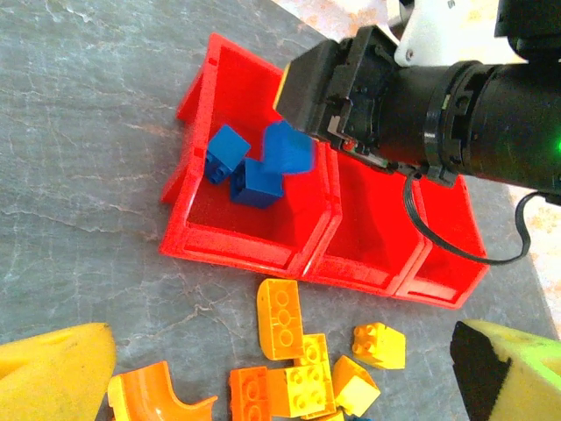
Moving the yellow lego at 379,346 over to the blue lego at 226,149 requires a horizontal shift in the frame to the left.
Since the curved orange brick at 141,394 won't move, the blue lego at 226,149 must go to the left in the image to meet it.
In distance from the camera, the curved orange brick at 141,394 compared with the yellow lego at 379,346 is closer.
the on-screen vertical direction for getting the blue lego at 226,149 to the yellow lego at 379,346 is down
